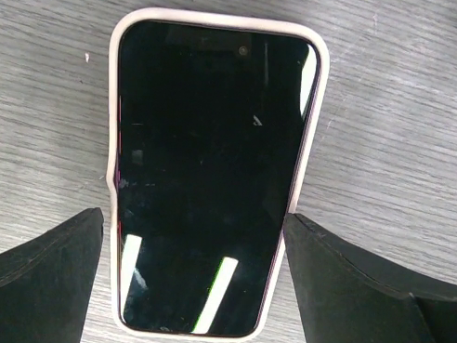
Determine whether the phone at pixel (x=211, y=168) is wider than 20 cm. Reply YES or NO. NO.
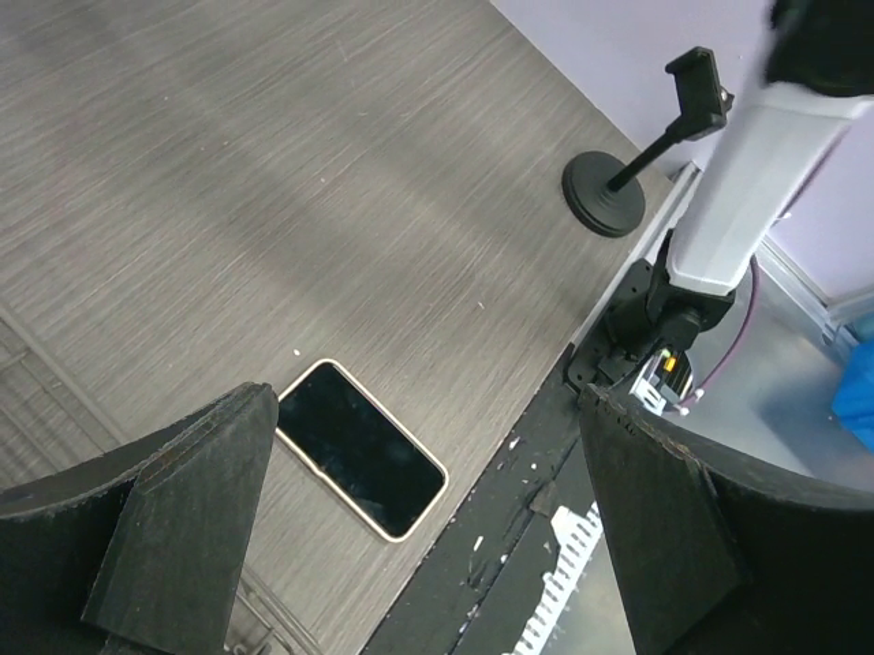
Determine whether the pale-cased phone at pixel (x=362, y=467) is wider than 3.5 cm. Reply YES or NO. YES.
